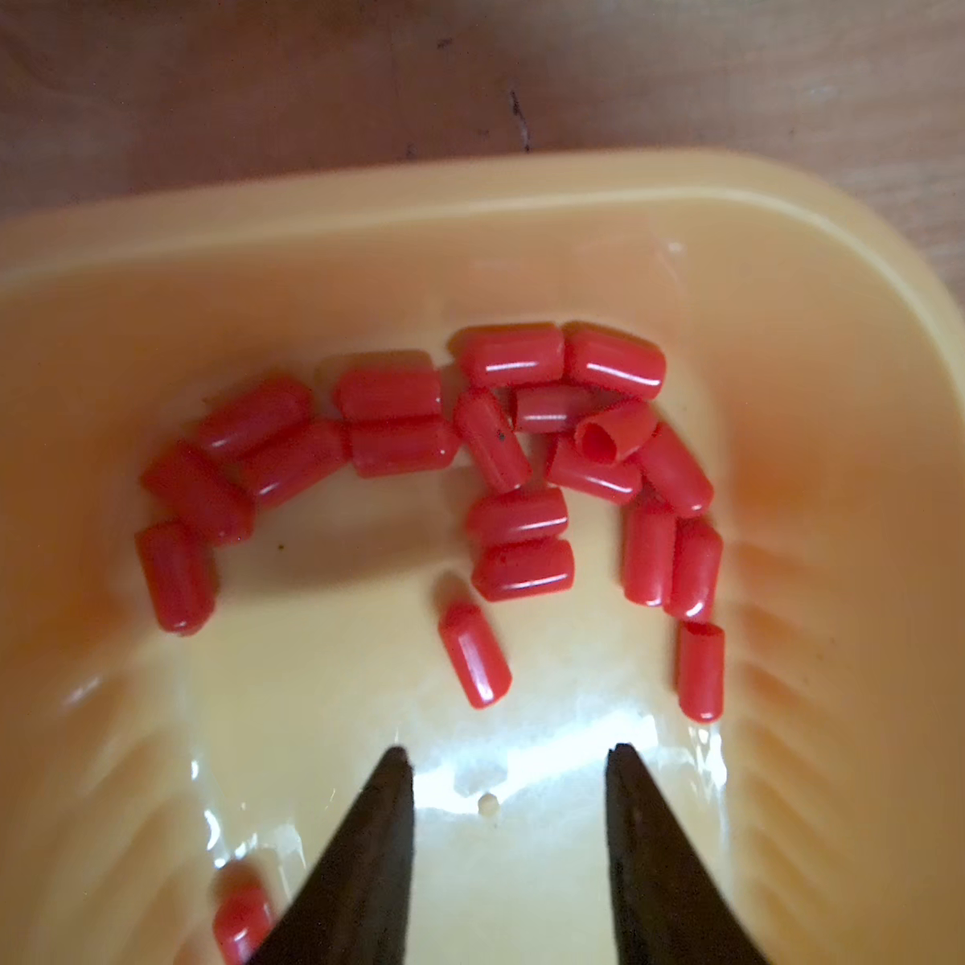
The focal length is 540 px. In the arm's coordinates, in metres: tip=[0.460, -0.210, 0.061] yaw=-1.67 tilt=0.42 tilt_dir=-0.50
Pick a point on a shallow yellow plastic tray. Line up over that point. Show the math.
Shallow yellow plastic tray: at (20, 765)
Going straight down, the gripper lands at: (480, 681)
Error right in the image ~ -0.082 m
Error up in the image ~ 0.004 m
Image right, in the arm's axes = (cos(yaw), sin(yaw)) = (cos(-1.67), sin(-1.67)) = (-0.099, -0.995)
Image up, in the arm's axes = (-sin(yaw), cos(yaw)) = (0.995, -0.099)
Move = error right * image right + error up * image up = -0.082 * (-0.099, -0.995) + 0.004 * (0.995, -0.099) = (0.012, 0.081) m
New position = tip + move = (0.460, -0.210) + (0.012, 0.081) = (0.472, -0.129) m
Distance to move = sqrt(0.012**2 + 0.081**2) = 0.082 m
Already lined up (within 0.02 m)? 0.082 >= 0.02, so no
